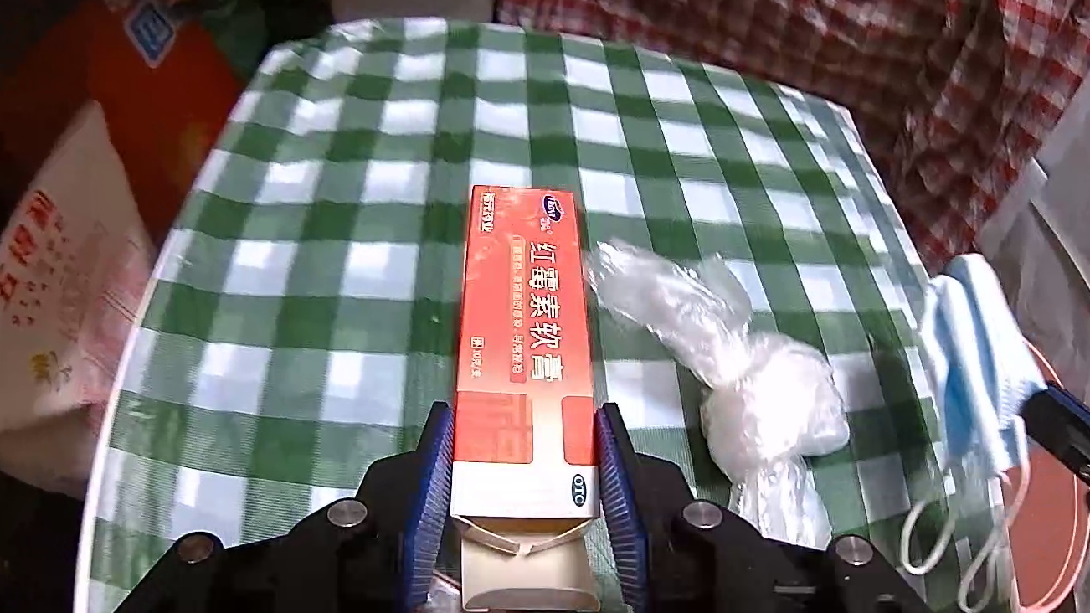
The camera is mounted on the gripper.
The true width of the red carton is 33 millimeters.
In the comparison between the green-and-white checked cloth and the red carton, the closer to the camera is the red carton.
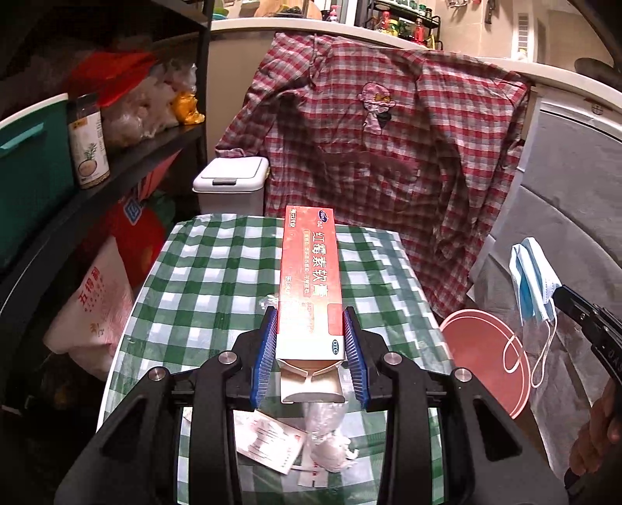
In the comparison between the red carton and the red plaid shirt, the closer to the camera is the red carton.
